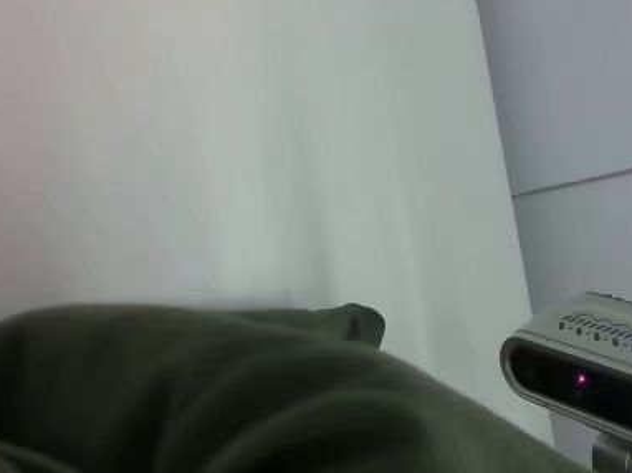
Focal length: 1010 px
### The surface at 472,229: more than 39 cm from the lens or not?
yes

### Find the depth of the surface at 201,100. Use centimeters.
The distance from the camera to the surface at 201,100 is 44.3 cm.

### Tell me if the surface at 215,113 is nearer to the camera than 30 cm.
no

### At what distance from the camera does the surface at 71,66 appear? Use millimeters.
From where the picture was taken, the surface at 71,66 is about 367 mm away.

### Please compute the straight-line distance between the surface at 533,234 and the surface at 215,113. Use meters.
Going straight from the surface at 533,234 to the surface at 215,113 covers 0.521 m.

